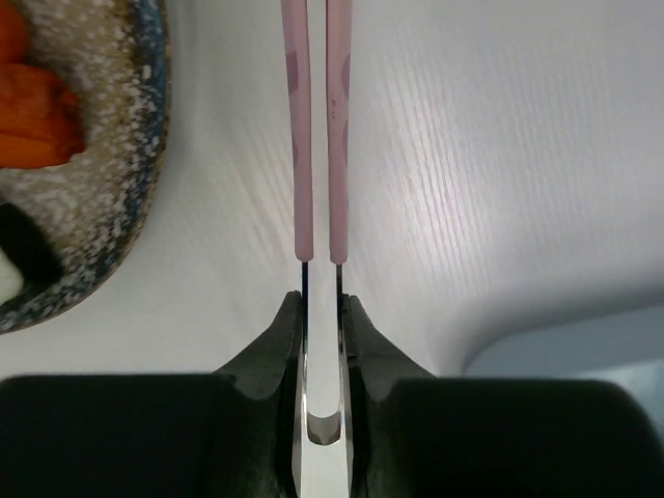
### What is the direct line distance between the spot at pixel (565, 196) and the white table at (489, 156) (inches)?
~1.6 inches

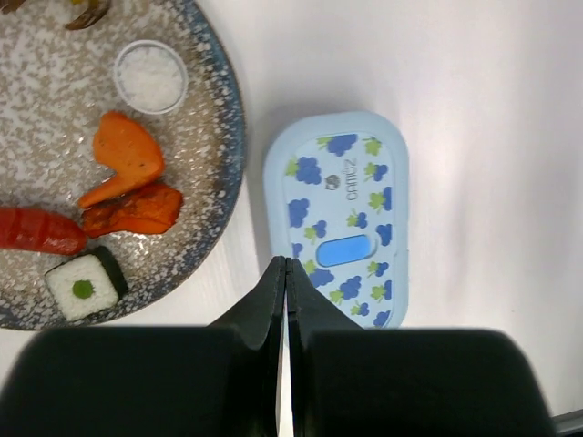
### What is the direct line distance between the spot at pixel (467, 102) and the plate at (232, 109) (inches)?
~7.5 inches

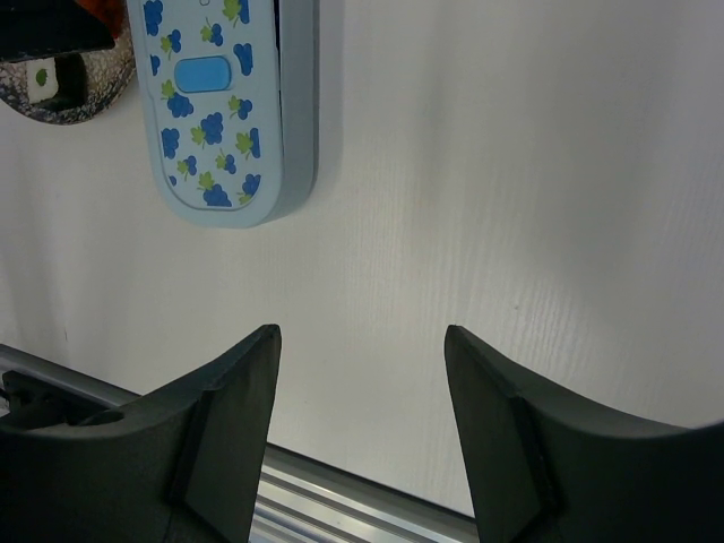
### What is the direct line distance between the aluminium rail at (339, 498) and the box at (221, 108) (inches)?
~12.5 inches

